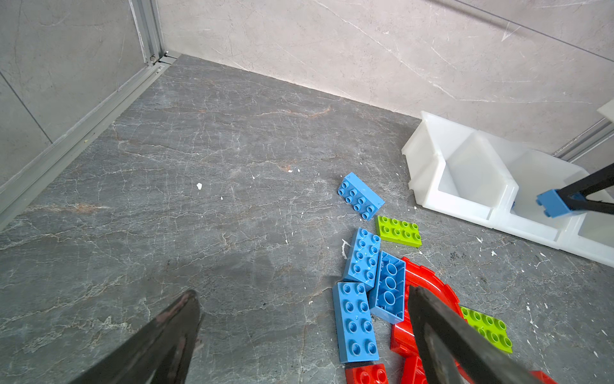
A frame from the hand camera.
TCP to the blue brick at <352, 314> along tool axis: 0.076 metres
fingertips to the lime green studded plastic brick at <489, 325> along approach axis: 0.091 metres
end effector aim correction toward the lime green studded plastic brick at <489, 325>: right: 0.217 metres; down: 0.166 metres
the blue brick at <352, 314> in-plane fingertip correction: right: 0.049 metres; down: 0.120 metres
